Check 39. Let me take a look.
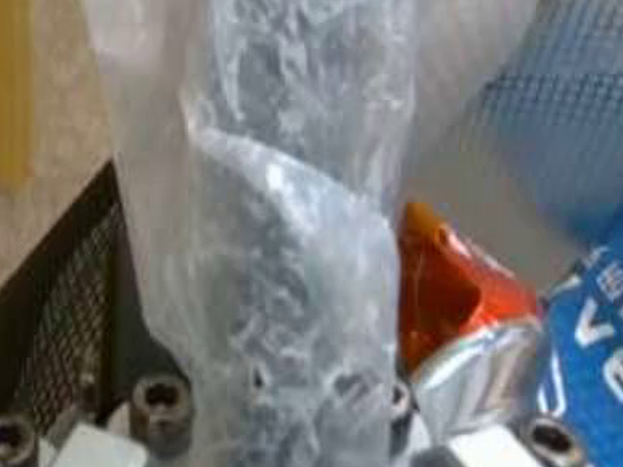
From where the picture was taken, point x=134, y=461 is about 3.4 inches away.
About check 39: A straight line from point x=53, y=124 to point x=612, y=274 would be 21.3 inches long.
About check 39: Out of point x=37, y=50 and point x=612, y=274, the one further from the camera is point x=37, y=50.
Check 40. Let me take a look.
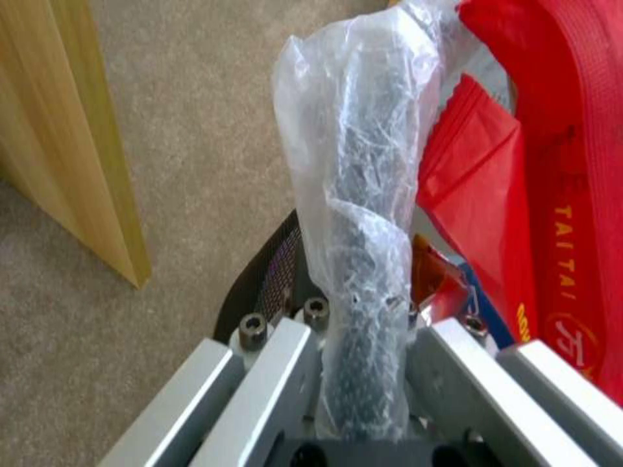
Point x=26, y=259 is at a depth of 16.1 inches.
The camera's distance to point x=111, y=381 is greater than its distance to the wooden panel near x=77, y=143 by 4.5 inches.
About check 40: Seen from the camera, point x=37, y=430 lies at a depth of 13.5 inches.
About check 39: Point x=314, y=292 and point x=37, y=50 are 26.6 inches apart.
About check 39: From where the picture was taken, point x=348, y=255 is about 3.9 inches away.
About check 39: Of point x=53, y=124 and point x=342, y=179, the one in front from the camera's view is point x=342, y=179.
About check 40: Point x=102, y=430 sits 14.2 inches from the camera.
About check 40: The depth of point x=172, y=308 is 17.2 inches.
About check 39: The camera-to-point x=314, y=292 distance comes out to 3.8 inches.
